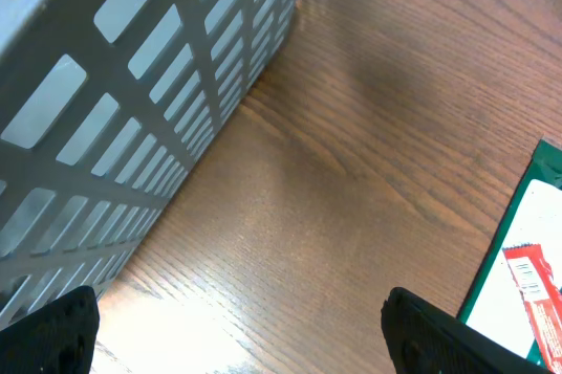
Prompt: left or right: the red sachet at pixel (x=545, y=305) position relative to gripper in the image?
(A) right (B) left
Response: A

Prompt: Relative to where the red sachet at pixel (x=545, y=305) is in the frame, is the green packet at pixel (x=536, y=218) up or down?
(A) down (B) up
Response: B

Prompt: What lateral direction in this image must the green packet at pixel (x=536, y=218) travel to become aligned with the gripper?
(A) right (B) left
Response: B

